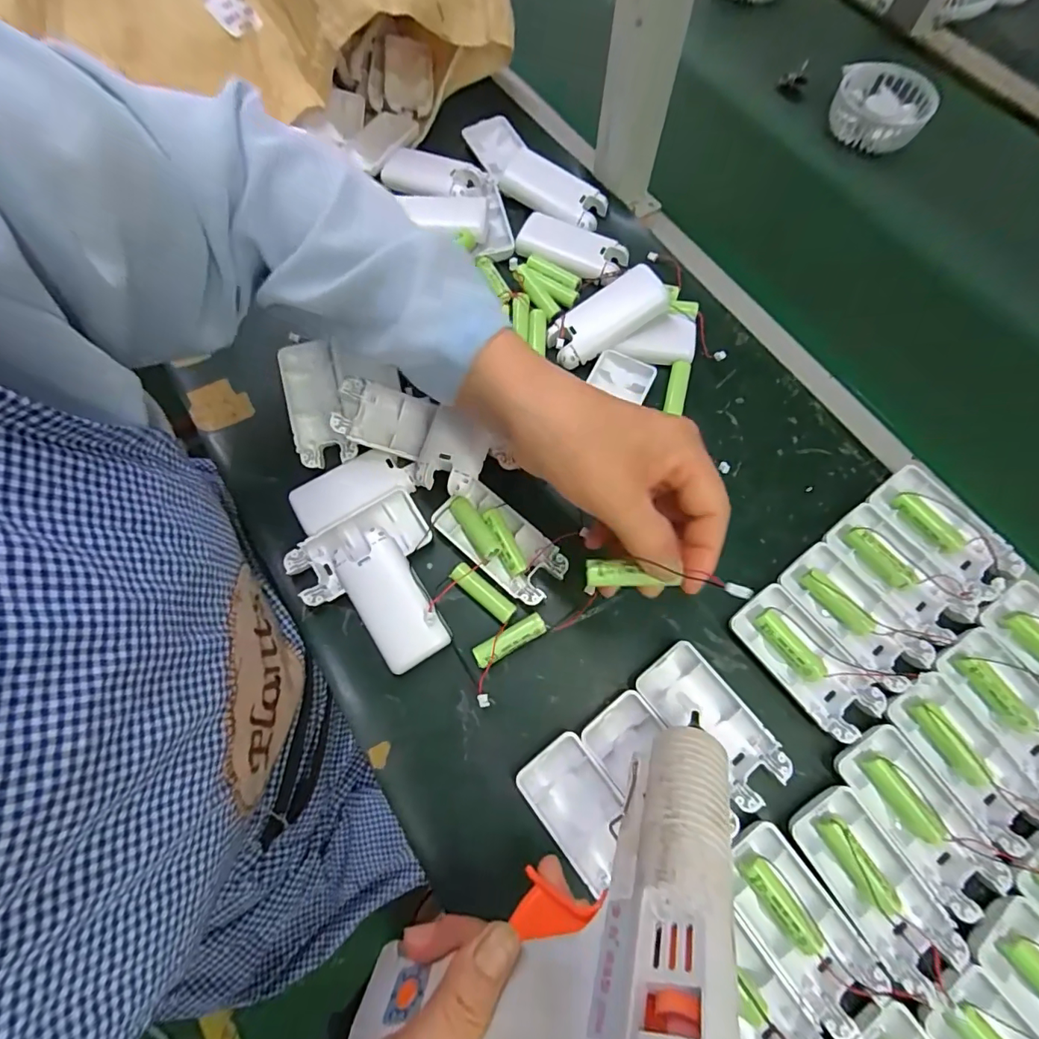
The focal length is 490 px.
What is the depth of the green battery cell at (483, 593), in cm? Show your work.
Endpoints: (454, 568), (511, 617)
Actual size ≈ 5.2 cm
Size in pixels = √((511 − 454)² + (617 − 568)²) = 75 px
Distance from the camera = focal length × actual size ÷ size in pixels = 490 × 5.2 ÷ 75 = 34.0 cm
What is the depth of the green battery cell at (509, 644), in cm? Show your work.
Endpoints: (475, 661), (543, 620)
Actual size ≈ 5.2 cm
Size in pixels = √((543 − 475)² + (661 − 620)²) = 79 px
Distance from the camera = focal length × actual size ÷ size in pixels = 490 × 5.2 ÷ 79 = 32.3 cm
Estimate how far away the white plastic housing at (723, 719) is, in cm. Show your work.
Endpoints: (646, 669), (764, 805)
Actual size ≈ 11.2 cm
Size in pixels = √((764 − 646)² + (805 − 669)²) = 180 px
Distance from the camera = focal length × actual size ÷ size in pixels = 490 × 11.2 ÷ 180 = 30.5 cm
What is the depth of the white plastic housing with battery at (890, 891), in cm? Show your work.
Endpoints: (797, 812), (931, 996)
Actual size ≈ 12.6 cm
Size in pixels = √((931 − 797)² + (996 − 812)²) = 228 px
Distance from the camera = focal length × actual size ÷ size in pixels = 490 × 12.6 ÷ 228 = 27.1 cm
